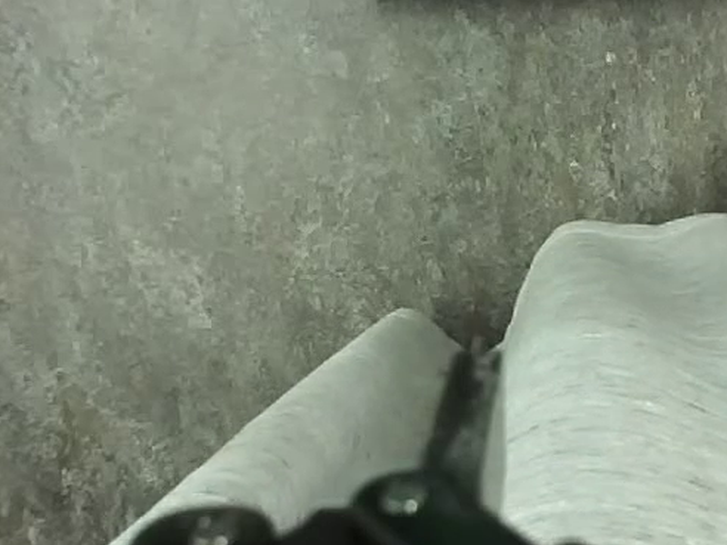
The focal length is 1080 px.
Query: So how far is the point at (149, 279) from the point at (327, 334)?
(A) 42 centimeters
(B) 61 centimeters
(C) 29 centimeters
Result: C
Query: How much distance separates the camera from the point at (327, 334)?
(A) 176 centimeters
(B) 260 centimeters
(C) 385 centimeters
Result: A
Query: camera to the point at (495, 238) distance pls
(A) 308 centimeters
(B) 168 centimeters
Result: B
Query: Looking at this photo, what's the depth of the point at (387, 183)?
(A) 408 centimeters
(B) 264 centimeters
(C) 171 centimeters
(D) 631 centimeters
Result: C
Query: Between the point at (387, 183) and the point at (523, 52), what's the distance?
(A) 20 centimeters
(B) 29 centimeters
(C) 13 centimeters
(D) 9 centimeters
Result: B
